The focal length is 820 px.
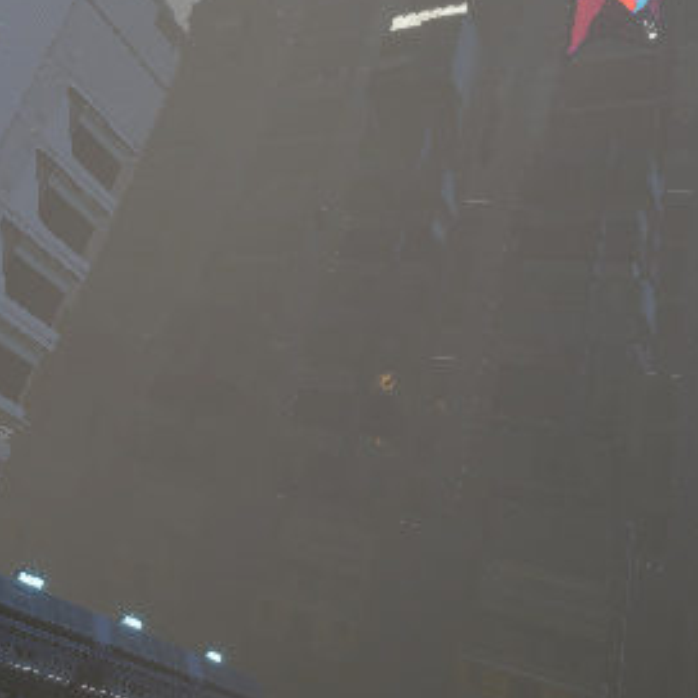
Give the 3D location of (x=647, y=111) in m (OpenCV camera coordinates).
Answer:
(18.53, -15.55, 56.01)

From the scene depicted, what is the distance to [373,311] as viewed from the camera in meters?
53.9

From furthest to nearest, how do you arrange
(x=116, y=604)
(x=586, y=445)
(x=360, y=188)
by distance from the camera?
(x=360, y=188) → (x=116, y=604) → (x=586, y=445)

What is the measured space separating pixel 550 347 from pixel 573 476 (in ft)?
23.9

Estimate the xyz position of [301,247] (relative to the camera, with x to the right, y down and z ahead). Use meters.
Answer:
(-3.89, -7.97, 63.33)

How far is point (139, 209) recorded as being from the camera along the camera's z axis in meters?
67.7

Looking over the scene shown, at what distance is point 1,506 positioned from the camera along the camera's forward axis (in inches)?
2424

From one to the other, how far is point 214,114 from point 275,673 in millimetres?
46339

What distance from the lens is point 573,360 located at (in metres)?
47.8

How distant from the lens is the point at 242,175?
69857 millimetres

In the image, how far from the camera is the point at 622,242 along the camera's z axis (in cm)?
4974

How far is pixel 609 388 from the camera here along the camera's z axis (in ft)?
152

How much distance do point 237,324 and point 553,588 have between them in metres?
24.8

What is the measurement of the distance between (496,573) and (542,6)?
139ft

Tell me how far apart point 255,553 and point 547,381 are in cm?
2046

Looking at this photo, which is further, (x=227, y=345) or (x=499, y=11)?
(x=499, y=11)

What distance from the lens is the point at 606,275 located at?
49.9 metres

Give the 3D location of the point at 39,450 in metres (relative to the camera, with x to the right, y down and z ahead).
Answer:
(-25.01, 8.17, 64.39)

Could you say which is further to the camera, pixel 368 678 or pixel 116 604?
pixel 116 604

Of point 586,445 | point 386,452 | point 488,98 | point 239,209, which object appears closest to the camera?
point 586,445

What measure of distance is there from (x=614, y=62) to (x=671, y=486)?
28846 millimetres

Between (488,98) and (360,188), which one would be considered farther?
(488,98)

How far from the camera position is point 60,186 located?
5749cm
